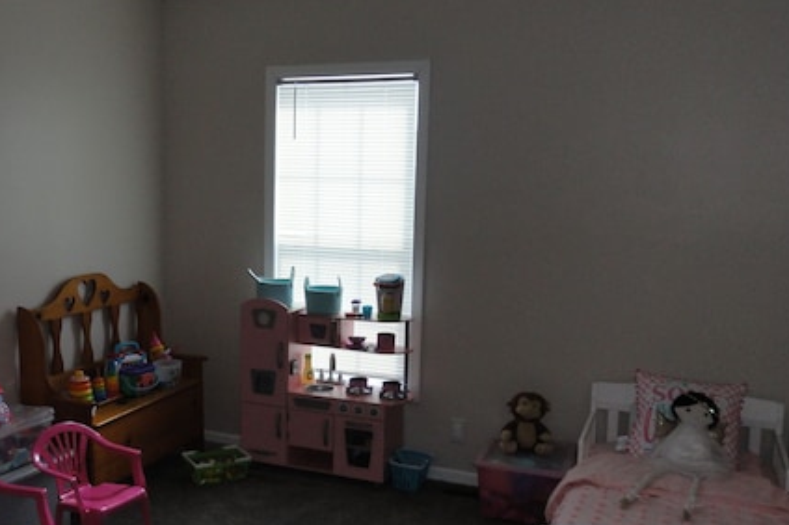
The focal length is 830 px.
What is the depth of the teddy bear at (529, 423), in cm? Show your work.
Endpoints: (525, 391), (525, 455)
True size ≈ 32.6 cm
Size in the image = 455 - 391 = 64 px
Depth = focal length · true size / size in the image = 830 · 32.6 / 64 = 422.8 cm
